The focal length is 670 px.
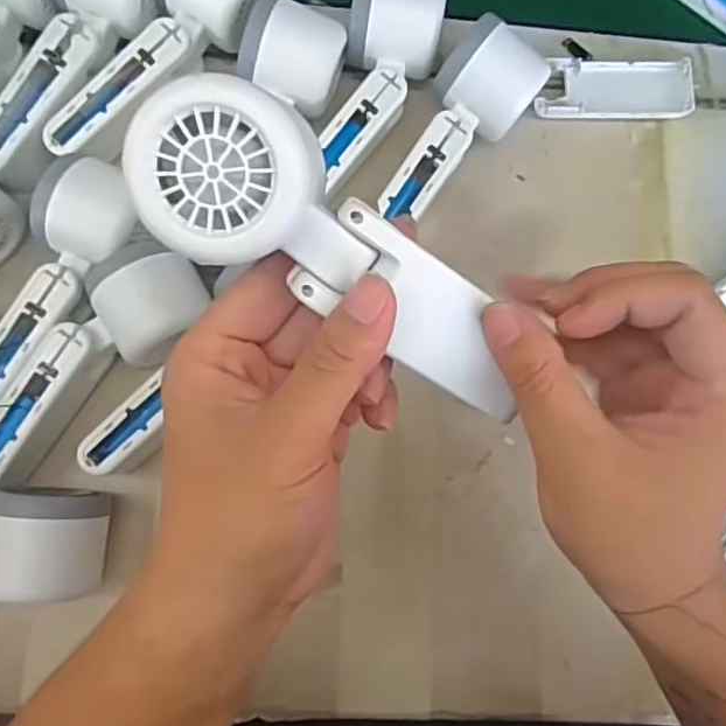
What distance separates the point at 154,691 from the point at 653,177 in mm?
402

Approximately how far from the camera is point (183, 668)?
244 mm

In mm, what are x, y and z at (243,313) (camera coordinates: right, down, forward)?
(-43, -18, 248)

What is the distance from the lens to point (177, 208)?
0.707 feet

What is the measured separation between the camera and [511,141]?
445 millimetres

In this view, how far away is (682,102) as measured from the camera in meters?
0.42

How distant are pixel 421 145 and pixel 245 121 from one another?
21.1 centimetres

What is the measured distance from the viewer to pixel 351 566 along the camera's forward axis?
0.41 metres

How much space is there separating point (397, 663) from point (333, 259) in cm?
27.2

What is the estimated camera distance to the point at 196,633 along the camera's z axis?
0.24 meters

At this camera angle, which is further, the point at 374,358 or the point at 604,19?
the point at 604,19

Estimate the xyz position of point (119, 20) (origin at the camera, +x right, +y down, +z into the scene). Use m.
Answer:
(-0.142, -0.202, 0.408)

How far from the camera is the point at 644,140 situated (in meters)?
0.44

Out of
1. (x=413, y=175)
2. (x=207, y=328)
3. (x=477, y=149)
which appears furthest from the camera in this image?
(x=477, y=149)

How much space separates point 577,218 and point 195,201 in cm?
29.0

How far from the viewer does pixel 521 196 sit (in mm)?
438

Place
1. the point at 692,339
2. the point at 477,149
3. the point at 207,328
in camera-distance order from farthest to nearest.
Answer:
the point at 477,149 > the point at 207,328 > the point at 692,339

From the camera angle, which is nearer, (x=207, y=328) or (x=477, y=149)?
(x=207, y=328)

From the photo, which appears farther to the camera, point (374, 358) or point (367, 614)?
point (367, 614)

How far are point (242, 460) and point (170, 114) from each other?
0.354 ft

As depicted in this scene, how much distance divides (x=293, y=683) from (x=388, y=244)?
0.29 metres

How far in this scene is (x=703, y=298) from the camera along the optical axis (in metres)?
0.21

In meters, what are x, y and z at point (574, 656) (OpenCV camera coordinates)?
(0.129, 0.178, 0.400)
